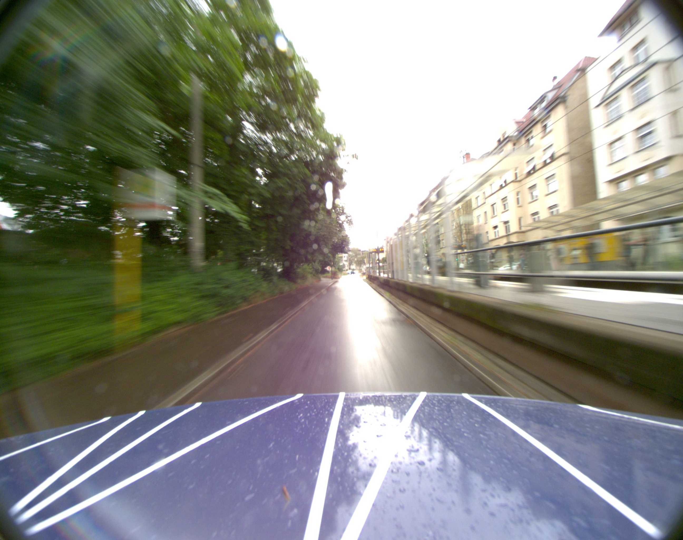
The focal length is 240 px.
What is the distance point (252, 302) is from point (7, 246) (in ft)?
22.2

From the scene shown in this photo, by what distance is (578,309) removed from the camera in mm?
3626

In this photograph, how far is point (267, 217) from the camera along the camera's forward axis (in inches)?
477

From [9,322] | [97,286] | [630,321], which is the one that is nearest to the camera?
[630,321]

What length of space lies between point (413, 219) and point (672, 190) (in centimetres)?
903

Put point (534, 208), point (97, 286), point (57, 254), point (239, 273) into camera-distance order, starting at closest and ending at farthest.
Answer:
point (97, 286), point (57, 254), point (239, 273), point (534, 208)

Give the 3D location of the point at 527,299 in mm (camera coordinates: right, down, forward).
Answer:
(2475, 361, 3210)

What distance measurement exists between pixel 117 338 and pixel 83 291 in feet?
3.71

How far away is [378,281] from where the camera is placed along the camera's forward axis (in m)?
18.7

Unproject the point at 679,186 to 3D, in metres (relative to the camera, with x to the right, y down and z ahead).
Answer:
(11.93, -3.04, 8.49)

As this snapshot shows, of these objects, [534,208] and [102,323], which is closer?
[102,323]

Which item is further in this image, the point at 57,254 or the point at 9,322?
the point at 57,254

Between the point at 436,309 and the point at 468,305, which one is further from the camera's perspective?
the point at 436,309

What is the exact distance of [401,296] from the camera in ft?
35.1

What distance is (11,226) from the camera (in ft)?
19.9

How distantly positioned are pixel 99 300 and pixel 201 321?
2.51 meters

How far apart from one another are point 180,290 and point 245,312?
320 centimetres

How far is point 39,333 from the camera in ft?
11.4

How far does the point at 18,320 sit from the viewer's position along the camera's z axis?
136 inches

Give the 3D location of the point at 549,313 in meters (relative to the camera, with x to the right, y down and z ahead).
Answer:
(2.98, 0.59, 3.47)

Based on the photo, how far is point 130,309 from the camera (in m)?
5.04

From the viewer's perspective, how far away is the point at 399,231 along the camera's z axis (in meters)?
11.5

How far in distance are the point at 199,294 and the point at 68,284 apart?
2748 mm
